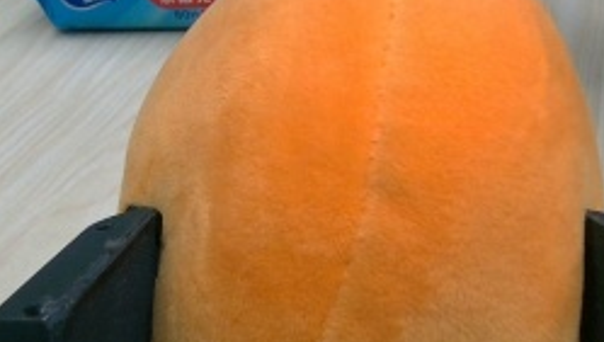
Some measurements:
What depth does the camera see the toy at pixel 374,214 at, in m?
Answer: It's 0.073 m away.
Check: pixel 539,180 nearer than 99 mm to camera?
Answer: yep
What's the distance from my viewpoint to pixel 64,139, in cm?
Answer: The depth is 24.5 cm.
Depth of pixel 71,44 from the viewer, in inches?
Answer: Its depth is about 12.0 in.
